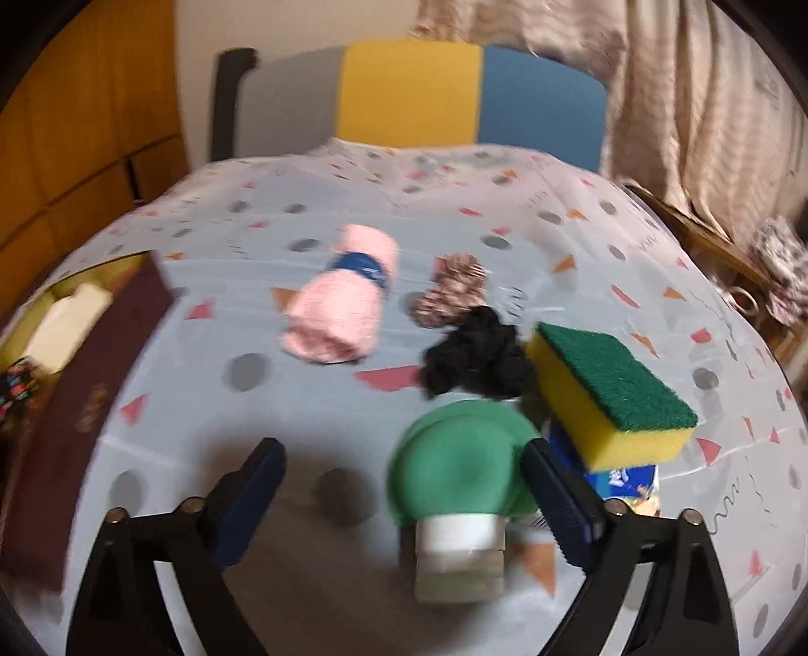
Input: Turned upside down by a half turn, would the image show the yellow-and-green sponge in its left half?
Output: Yes
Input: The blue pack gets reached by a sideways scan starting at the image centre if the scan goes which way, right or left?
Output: Right
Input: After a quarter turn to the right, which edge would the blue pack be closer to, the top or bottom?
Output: Bottom
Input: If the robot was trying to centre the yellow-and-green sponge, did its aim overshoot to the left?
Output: Yes
